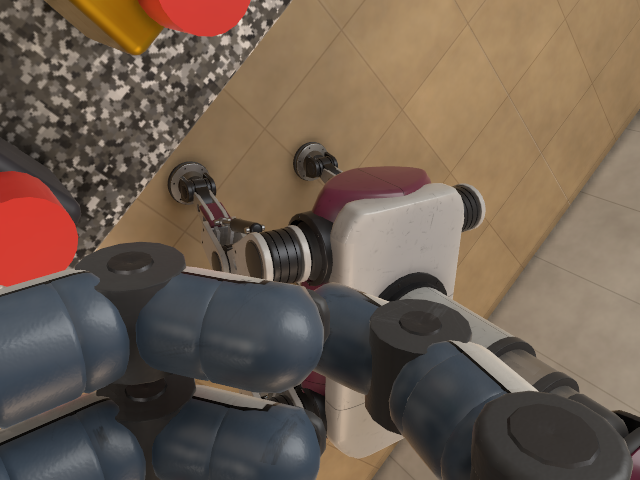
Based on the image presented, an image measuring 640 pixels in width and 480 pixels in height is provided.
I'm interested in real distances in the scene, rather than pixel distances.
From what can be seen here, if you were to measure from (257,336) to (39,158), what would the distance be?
1.003ft

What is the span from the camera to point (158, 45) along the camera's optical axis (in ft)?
1.163

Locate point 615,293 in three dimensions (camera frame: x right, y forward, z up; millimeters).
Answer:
(973, 1994, -176)

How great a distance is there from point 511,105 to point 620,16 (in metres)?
0.546

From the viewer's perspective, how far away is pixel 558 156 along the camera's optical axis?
210.4 centimetres

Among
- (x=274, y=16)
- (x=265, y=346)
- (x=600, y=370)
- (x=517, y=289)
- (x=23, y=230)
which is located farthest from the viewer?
(x=517, y=289)

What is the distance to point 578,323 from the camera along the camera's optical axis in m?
2.016

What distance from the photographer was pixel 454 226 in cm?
104.5

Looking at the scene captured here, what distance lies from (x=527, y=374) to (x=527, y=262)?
1.493m

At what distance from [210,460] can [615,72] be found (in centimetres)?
236.1

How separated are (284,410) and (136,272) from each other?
0.106 ft

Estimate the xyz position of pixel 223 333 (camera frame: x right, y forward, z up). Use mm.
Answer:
(-13, 81, -13)

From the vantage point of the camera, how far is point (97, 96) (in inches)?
13.61

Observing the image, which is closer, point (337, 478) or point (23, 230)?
point (23, 230)

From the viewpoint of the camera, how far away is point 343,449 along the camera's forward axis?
3.622 ft

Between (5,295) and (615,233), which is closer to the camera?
(5,295)

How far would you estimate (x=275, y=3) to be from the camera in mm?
386

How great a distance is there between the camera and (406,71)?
5.198 feet

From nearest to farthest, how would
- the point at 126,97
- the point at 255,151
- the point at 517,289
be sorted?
the point at 126,97
the point at 255,151
the point at 517,289

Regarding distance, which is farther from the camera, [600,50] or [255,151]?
[600,50]

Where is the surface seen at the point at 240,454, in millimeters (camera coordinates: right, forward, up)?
(-12, 91, -32)

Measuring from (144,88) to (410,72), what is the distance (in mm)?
1328

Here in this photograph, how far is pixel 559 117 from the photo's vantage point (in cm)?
202.7
